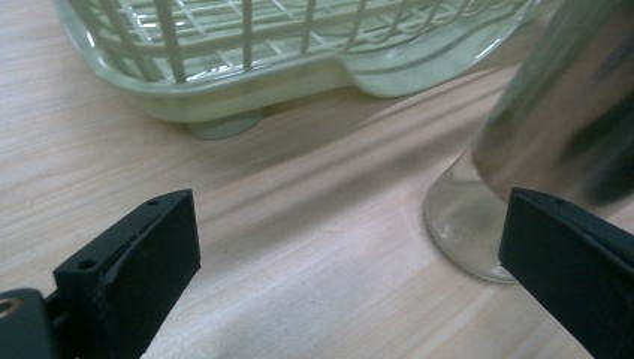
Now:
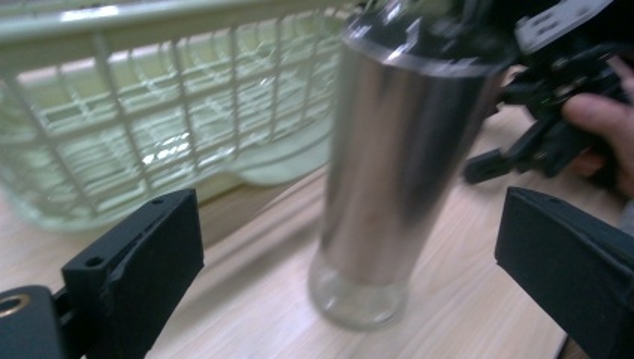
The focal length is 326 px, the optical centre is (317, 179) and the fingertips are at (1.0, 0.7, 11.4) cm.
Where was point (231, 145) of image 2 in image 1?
[350, 25]
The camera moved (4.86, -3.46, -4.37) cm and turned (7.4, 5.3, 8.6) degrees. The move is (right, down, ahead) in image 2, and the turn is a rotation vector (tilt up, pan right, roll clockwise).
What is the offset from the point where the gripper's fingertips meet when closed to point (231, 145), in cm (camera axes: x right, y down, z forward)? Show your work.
In image 1: (350, 25)
Lens distortion: small
With the camera's turn undone = (350, 25) rotated by (-7.4, -5.3, -8.6) degrees = (300, 73)
Disparity in y = 73 - 145 = -72 px
Pixels from centre = 73 - 179 = -106 px
Depth = (focal length · move down - pixels from centre · move ahead) / disparity = (326 · (-3.46) - (-106) · (-4.37)) / (-72) = (-1127.96 - 463.22) / (-72) = -1591.18 / (-72) = 22.1 cm
Right of the camera = (x - centre x) · depth / focal length = (231 - 317) · 22.1 / 326 = -5.8 cm
Down from the camera = (y - centre y) · depth / focal length = (145 - 179) · 22.1 / 326 = -2.3 cm
From the fingertips = (right, down, depth) - fingertips = (-5.8, -2.3, 22.1) - (1.0, 0.7, 11.4) = (-6.8, -3.0, 10.7) cm
Between the fingers? no
